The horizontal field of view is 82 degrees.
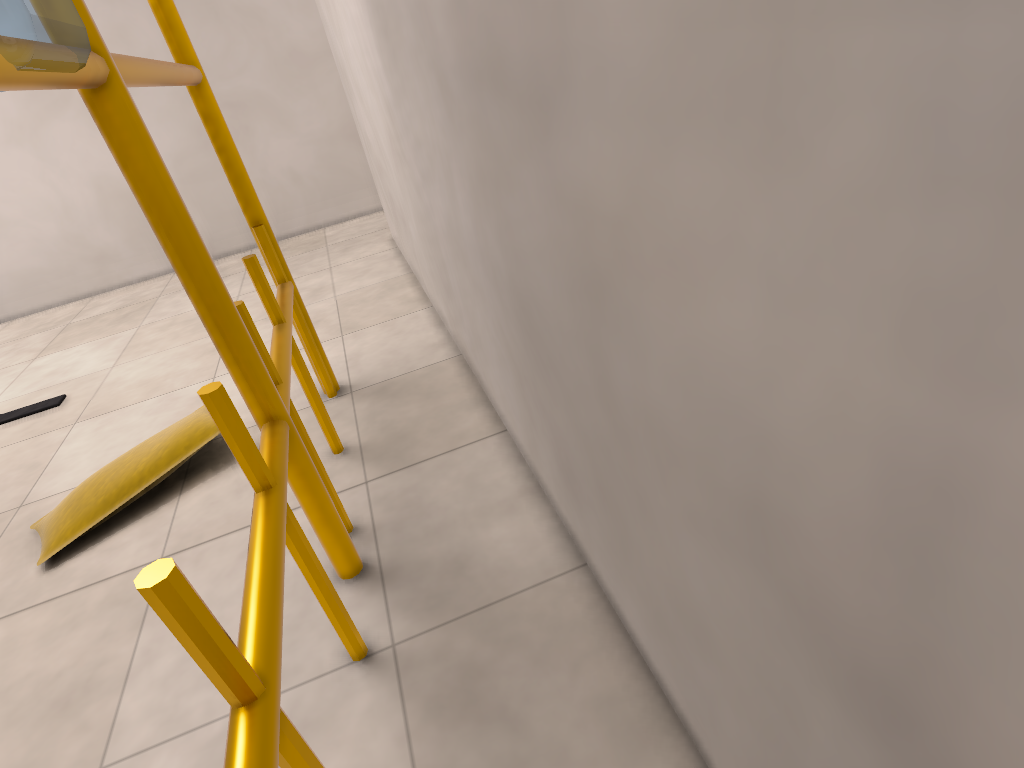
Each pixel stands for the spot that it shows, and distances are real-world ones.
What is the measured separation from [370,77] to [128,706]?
1.325 meters

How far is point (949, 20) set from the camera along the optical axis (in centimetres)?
15.0

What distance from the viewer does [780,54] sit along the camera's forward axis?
20.5cm

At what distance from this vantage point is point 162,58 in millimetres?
2696

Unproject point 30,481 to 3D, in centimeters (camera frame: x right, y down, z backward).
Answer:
(-120.6, 24.4, -147.7)

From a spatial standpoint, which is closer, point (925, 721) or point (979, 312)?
point (979, 312)

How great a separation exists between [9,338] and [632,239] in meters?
3.306

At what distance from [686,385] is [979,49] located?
23.3 cm

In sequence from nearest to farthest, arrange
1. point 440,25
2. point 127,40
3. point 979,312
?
point 979,312, point 440,25, point 127,40

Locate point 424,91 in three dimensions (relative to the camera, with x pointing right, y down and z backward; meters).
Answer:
(-0.123, -0.412, -0.830)

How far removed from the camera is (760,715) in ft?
1.416

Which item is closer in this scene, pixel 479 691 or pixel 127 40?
pixel 479 691

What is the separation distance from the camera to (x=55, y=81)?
1.543 ft

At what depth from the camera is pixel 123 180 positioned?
112.29 inches

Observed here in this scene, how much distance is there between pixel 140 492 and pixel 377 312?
90.9 cm

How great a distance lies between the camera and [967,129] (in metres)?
0.155

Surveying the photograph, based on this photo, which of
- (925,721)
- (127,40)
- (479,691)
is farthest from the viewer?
(127,40)

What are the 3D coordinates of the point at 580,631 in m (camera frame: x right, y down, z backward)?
(0.092, 0.331, -0.788)

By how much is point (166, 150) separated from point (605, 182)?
318.5 cm

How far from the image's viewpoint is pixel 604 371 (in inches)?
19.74

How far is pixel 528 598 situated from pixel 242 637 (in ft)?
1.468

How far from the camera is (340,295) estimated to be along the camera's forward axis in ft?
7.180

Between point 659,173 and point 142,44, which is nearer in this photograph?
point 659,173
